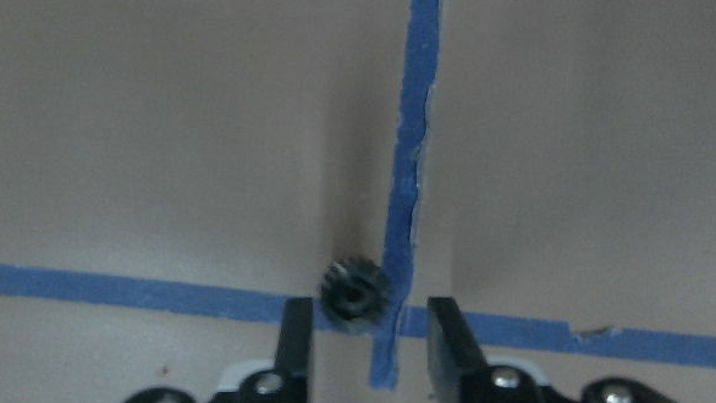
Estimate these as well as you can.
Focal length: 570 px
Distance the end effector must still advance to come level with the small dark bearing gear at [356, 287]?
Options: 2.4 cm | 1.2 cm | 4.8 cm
1.2 cm
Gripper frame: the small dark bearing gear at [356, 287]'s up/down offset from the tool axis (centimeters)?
0.9 cm up
